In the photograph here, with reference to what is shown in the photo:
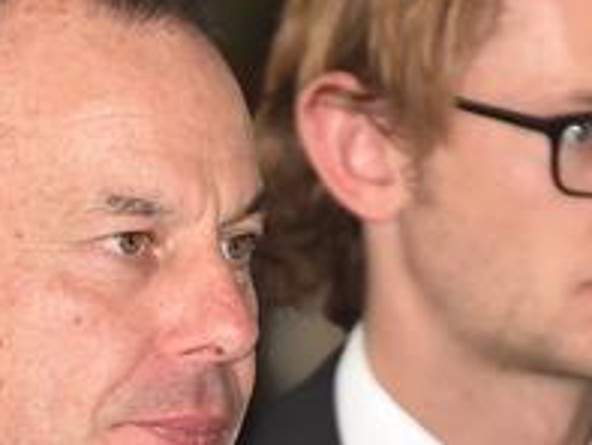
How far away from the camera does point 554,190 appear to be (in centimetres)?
504

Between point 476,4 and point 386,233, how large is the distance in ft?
0.68

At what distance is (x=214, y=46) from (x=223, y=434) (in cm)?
30

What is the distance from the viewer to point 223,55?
407cm

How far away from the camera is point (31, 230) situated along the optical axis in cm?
390

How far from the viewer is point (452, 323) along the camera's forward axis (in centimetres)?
513

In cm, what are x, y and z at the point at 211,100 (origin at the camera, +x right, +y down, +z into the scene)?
(-5, -7, 393)

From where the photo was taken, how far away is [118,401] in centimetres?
382

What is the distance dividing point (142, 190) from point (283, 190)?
5.66 feet

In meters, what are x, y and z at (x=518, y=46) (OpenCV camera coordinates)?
(0.17, -0.14, 5.17)

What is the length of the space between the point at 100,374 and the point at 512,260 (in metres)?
1.27

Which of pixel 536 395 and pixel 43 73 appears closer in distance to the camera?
pixel 43 73

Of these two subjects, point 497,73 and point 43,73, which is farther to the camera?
point 497,73

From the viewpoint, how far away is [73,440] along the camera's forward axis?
3.83m

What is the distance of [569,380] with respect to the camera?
16.7 ft

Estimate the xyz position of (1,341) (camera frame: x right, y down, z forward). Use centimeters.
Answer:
(-17, 7, 389)

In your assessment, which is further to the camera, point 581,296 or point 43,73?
point 581,296

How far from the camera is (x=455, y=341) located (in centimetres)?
513

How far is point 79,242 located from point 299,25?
178 cm

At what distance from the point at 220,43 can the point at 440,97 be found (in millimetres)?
1135

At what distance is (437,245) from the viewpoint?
5171 mm
